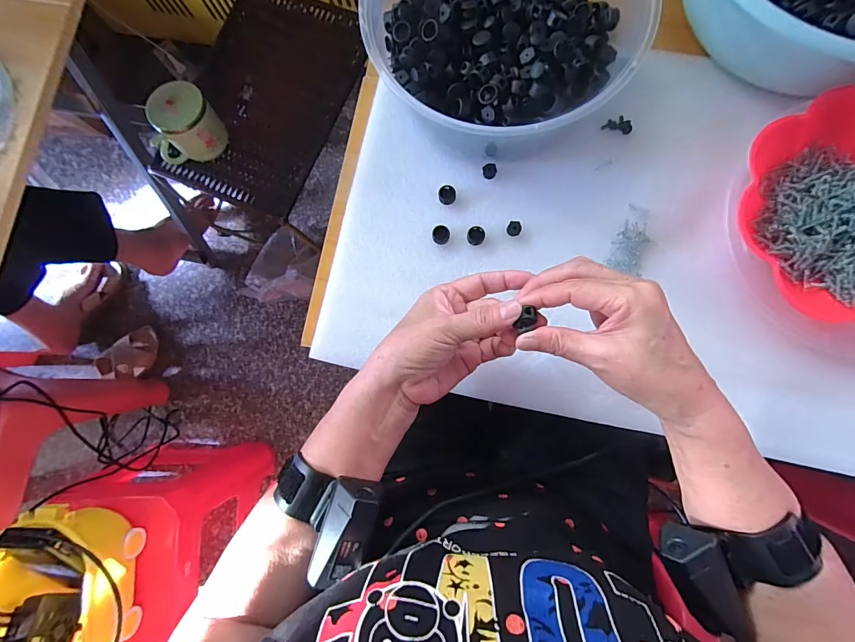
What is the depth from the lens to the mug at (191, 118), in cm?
59.2
